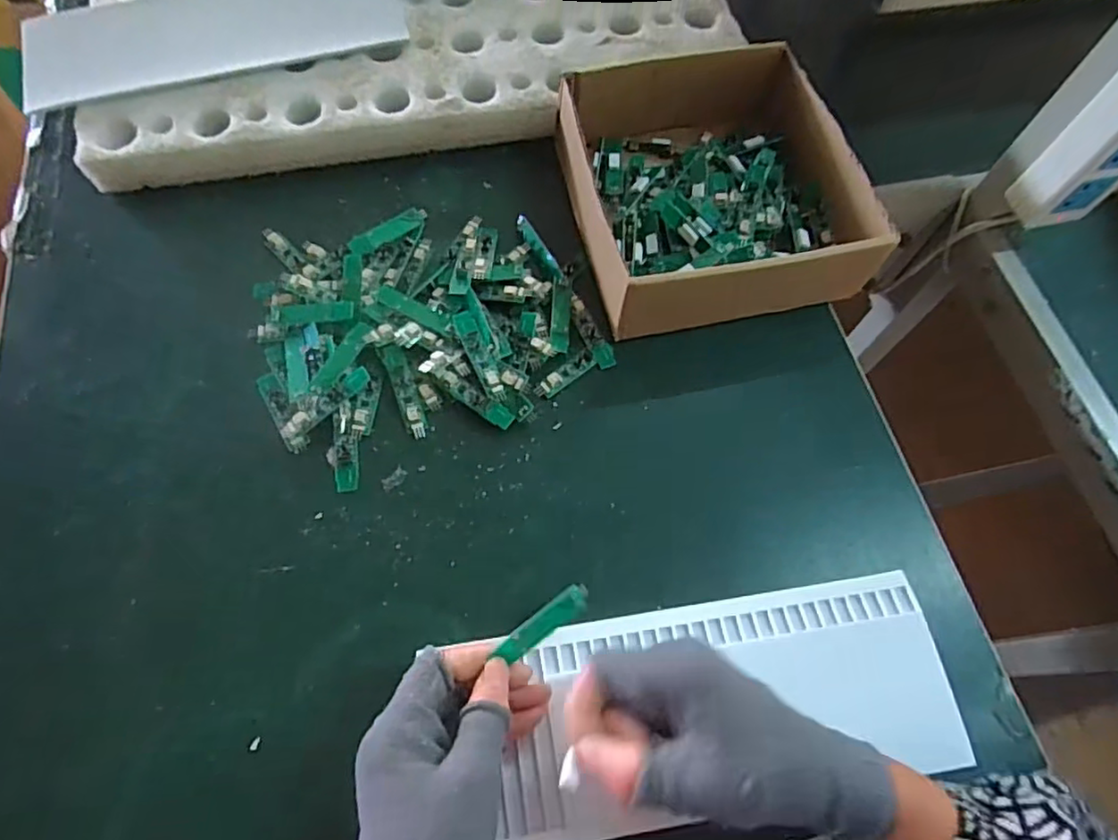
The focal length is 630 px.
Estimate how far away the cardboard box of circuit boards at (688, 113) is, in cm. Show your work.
Edge pixels: (571, 210), (857, 158)
Actual span ≈ 22.2 cm
Span in the image = sqrt((857 - 571)^2 + (210 - 158)^2) = 291 px
Distance = focal length * actual span / span in the image = 630 * 22.2 / 291 = 48.1 cm
